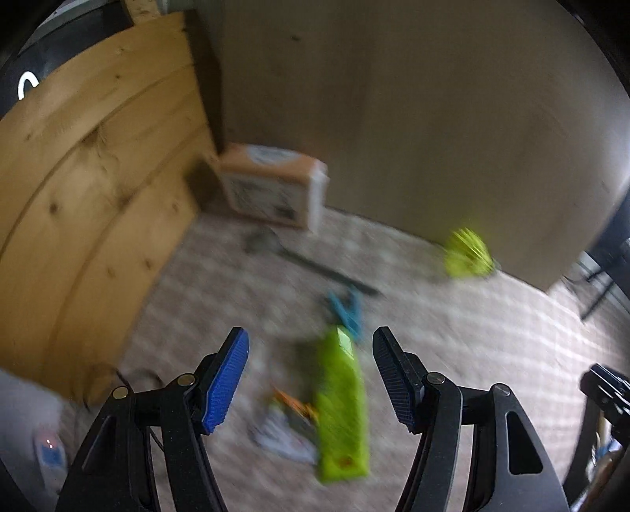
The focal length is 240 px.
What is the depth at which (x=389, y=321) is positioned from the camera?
0.798 feet

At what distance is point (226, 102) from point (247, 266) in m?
0.21

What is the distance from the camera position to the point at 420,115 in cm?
19.1

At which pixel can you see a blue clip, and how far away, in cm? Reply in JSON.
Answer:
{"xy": [349, 310], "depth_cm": 24.6}

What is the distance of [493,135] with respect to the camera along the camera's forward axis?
16.8 cm

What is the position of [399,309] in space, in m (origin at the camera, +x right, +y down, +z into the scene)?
(0.096, 0.048, 0.250)

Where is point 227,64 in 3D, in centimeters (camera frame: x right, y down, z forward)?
(-9.9, -24.0, 20.3)

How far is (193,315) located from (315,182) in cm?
19.3

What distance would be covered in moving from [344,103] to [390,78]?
0.06 m

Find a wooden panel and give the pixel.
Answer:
[90,197]

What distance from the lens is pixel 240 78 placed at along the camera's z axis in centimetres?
21.6

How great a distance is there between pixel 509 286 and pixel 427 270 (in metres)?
0.15

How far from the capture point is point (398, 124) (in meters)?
0.21

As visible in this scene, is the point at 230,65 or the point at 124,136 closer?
the point at 124,136

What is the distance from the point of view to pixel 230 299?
0.25m

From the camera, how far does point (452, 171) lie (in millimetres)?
218

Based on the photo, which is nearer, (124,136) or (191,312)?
(124,136)

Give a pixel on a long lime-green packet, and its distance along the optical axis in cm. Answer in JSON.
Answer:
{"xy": [343, 409], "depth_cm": 19.0}

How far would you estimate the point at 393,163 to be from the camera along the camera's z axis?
240 mm

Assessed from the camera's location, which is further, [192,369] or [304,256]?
[304,256]
